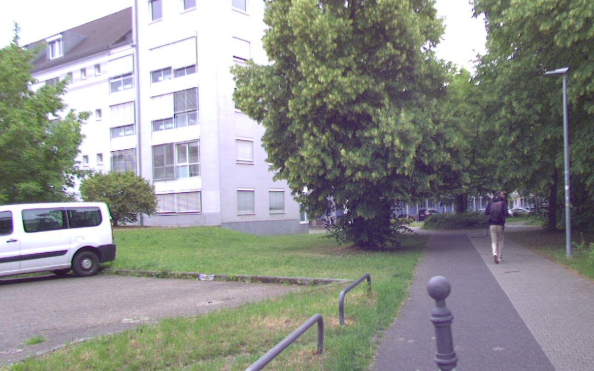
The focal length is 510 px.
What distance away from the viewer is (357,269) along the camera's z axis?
38.1ft

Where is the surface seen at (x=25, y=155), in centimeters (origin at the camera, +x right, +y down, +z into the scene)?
(-970, -104, 1958)

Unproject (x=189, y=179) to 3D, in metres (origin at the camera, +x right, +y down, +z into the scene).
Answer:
(-6.52, -0.33, 32.09)

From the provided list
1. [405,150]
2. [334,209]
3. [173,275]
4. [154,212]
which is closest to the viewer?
[173,275]

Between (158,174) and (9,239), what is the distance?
2088 centimetres

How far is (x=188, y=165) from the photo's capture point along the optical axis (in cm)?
3213

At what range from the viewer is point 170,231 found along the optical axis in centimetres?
2781

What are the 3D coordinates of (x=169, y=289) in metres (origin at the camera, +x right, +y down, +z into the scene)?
(-2.53, 2.03, 10.51)

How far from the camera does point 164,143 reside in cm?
3319

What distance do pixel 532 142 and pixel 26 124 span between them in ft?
57.8

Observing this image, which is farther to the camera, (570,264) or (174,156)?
(174,156)

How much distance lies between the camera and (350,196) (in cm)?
1526

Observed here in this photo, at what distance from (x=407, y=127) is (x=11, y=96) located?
15.9 metres

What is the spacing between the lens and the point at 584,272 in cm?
965

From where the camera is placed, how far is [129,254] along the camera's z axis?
1868cm

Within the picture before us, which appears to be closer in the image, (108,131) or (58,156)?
(58,156)

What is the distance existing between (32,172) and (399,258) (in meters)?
14.4

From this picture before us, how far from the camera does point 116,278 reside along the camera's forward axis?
45.7 feet

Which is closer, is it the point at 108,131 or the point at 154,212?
the point at 154,212

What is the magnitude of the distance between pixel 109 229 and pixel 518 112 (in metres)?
11.9

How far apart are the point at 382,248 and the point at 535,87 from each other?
7046 millimetres

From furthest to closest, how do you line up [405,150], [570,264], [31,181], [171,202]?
1. [171,202]
2. [31,181]
3. [405,150]
4. [570,264]

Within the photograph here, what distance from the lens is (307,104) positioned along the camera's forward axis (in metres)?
15.3
